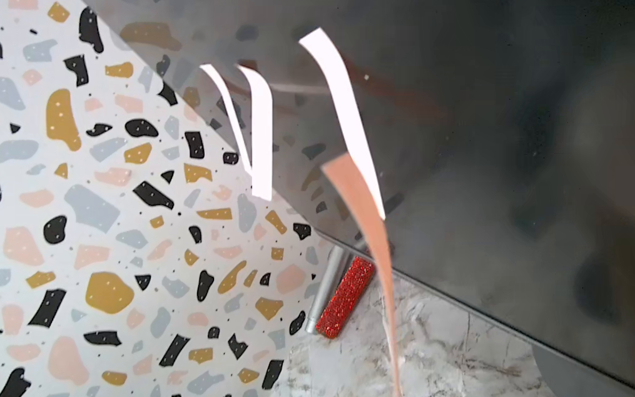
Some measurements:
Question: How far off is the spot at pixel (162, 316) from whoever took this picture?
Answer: 74.7 centimeters

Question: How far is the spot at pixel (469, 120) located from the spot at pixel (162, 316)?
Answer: 70.7 centimeters

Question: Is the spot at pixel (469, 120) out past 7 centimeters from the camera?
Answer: yes

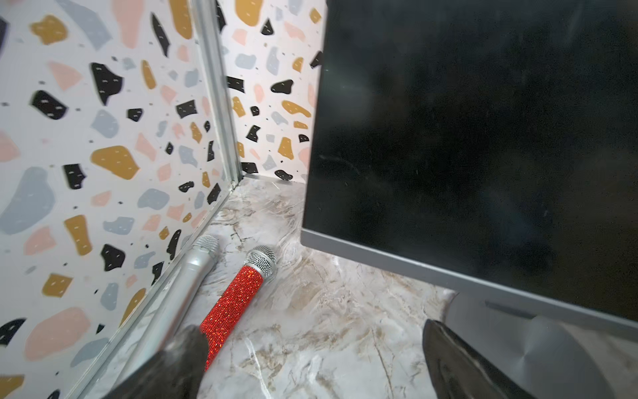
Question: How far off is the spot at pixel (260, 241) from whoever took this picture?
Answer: 43.1 centimeters

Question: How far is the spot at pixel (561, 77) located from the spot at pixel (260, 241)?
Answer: 41.2 centimeters

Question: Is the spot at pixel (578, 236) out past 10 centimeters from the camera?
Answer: yes

